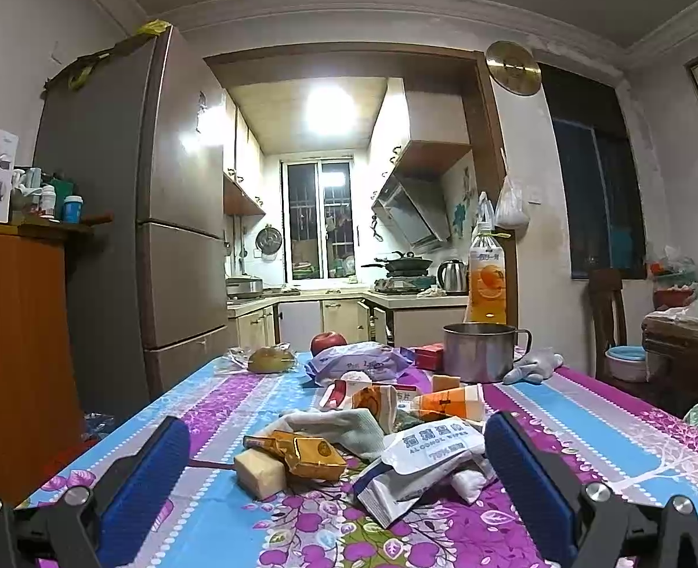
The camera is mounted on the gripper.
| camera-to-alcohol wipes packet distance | 259 mm. |
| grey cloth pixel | (348, 430) |
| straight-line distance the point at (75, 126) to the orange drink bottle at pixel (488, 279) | 1319 mm. |
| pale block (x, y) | (260, 474) |
